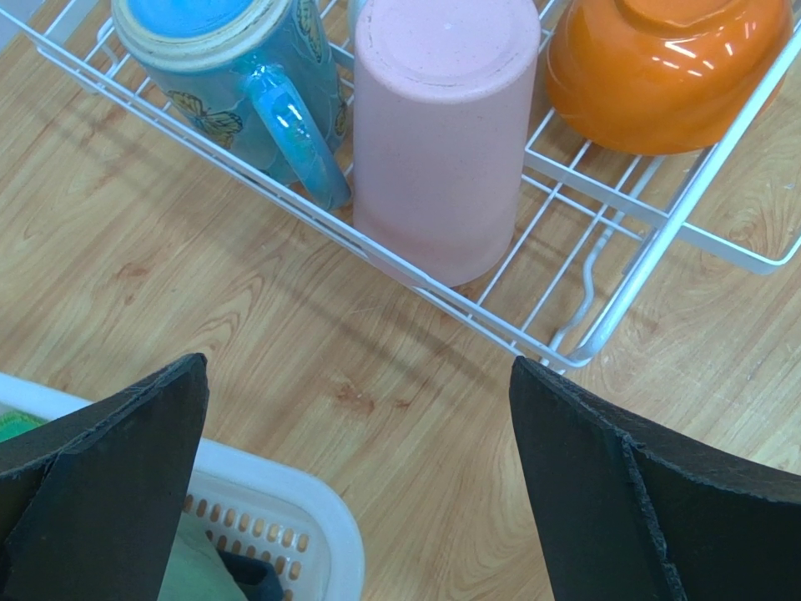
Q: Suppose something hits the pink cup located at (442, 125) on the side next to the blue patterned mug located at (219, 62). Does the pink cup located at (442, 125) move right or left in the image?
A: Right
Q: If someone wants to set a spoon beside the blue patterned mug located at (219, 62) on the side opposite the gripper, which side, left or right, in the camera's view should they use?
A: Left
